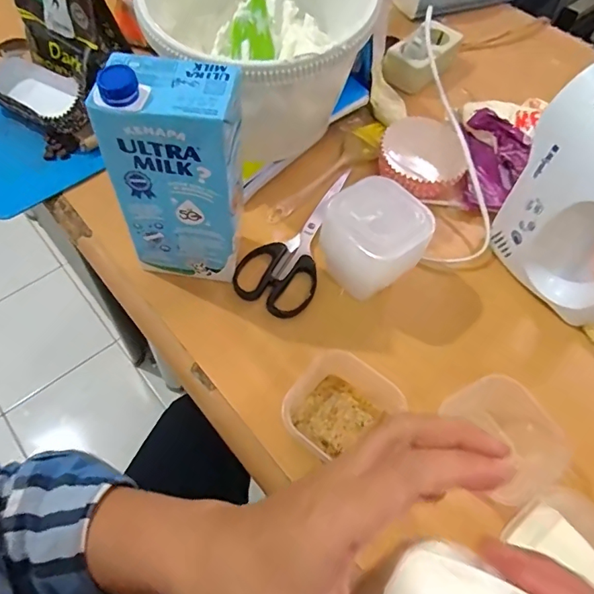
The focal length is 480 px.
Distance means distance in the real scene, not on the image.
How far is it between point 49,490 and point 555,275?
434 mm

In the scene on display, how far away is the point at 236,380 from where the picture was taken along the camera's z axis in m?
0.417

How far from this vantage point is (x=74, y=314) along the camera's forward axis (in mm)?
1321

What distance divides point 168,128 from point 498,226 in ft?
1.093

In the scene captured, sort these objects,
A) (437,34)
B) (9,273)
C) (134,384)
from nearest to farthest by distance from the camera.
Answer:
(437,34) → (134,384) → (9,273)

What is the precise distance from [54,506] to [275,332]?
0.224 m

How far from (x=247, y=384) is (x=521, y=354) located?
0.246m

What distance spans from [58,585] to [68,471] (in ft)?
0.197

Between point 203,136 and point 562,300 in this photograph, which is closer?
point 203,136

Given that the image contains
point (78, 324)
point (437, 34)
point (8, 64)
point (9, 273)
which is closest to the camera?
point (8, 64)

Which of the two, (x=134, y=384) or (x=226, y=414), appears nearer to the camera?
(x=226, y=414)

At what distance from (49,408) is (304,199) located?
93.2cm

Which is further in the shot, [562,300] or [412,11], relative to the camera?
[412,11]

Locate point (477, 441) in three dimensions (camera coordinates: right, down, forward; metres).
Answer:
(0.077, 0.061, 0.217)

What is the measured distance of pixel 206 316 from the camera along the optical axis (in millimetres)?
445

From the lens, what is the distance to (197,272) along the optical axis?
44.9cm

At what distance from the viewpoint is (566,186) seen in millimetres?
386

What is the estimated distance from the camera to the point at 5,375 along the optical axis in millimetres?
1269

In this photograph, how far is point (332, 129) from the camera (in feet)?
1.879

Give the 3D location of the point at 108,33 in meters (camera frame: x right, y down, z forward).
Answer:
(-0.199, -0.278, 0.476)

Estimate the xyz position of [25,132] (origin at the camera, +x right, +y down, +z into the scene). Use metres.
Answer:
(-0.359, -0.218, 0.593)

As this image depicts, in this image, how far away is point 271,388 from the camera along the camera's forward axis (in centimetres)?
42.0

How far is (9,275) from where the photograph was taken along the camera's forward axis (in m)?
1.492
